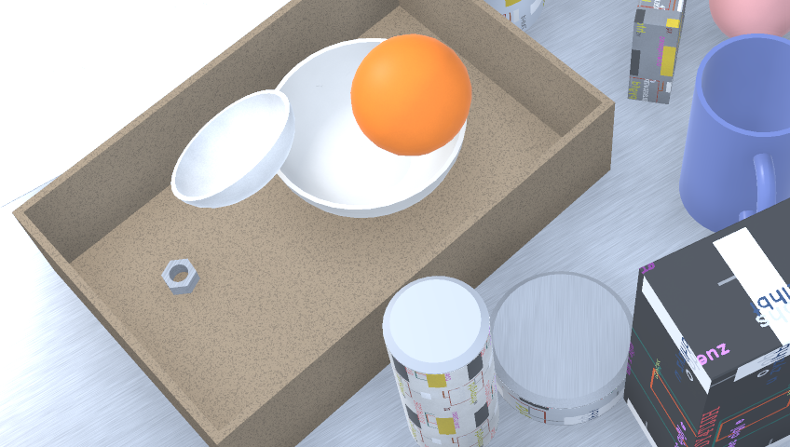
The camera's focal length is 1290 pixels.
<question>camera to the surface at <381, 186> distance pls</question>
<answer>Around 822 millimetres.</answer>
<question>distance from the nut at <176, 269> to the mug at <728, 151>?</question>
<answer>My estimate is 341 millimetres.</answer>
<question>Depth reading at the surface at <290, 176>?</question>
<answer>Around 802 millimetres.</answer>
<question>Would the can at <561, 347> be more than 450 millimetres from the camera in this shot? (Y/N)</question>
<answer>Y</answer>
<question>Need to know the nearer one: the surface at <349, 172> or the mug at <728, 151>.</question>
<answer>The mug at <728, 151> is nearer the lens.</answer>
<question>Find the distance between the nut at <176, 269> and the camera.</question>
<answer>Its depth is about 807 millimetres.</answer>
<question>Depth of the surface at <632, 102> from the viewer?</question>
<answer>It's about 841 millimetres away.</answer>
